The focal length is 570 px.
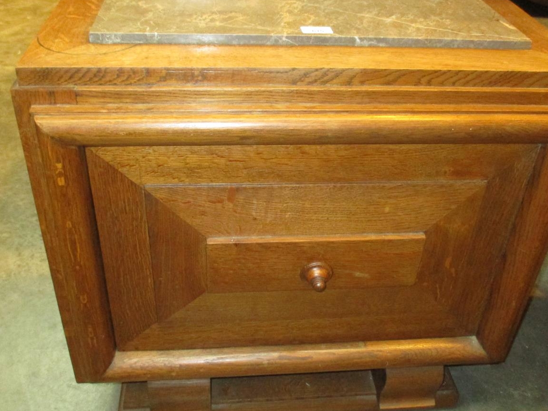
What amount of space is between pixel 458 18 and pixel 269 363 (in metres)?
0.67

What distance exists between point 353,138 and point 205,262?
31cm

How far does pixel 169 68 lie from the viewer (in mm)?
719

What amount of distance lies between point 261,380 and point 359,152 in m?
0.60

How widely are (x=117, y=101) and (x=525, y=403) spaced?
106cm

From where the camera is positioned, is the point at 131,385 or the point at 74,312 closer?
the point at 74,312

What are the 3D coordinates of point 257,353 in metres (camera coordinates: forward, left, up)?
(1.00, 0.03, -0.26)

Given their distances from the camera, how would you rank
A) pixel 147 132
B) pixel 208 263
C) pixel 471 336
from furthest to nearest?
pixel 471 336 → pixel 208 263 → pixel 147 132

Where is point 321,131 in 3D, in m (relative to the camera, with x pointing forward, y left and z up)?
(0.74, -0.06, 0.10)

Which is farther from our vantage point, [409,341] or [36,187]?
[409,341]

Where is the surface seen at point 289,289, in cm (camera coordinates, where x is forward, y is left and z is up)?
(94, -2, -14)

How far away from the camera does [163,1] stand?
2.94 feet

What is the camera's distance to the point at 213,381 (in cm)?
120

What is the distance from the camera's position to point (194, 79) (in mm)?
733

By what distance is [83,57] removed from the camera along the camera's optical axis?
2.40 feet

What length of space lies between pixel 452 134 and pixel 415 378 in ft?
1.84

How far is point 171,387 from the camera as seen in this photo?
3.49 ft

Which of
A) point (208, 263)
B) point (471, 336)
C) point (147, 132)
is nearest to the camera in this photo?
point (147, 132)

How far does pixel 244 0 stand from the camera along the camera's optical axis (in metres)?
0.92

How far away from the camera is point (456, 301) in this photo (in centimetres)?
99

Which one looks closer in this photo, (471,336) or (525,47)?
(525,47)

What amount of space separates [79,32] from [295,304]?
0.55m

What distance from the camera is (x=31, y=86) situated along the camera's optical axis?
2.34 feet
